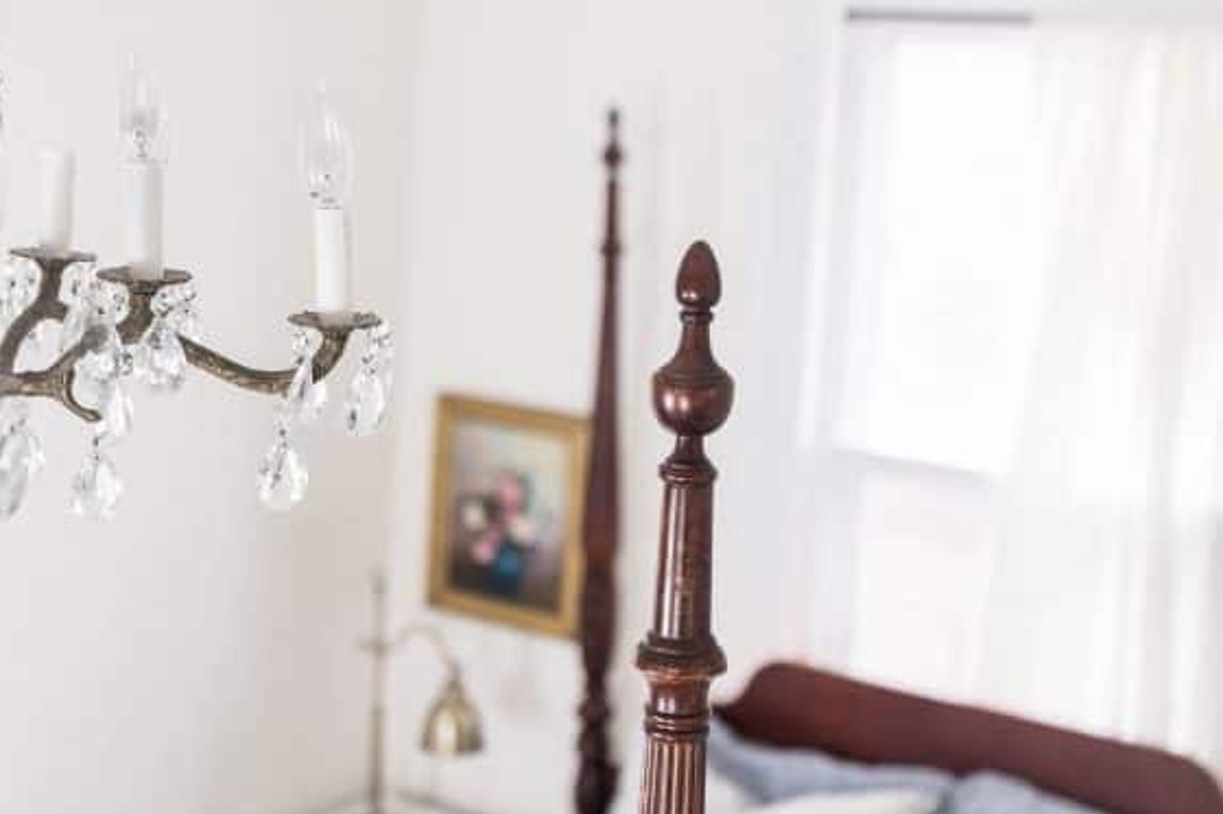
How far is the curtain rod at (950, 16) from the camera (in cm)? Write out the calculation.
Edges: (844, 17), (1032, 17)
Real size: about 31.4 cm
Size in pixels = 1032 - 844 = 188 px
Focal length: about 2200 px
Distance = focal length * real size / size in pixels = 2200 * 31.4 / 188 = 367.4 cm
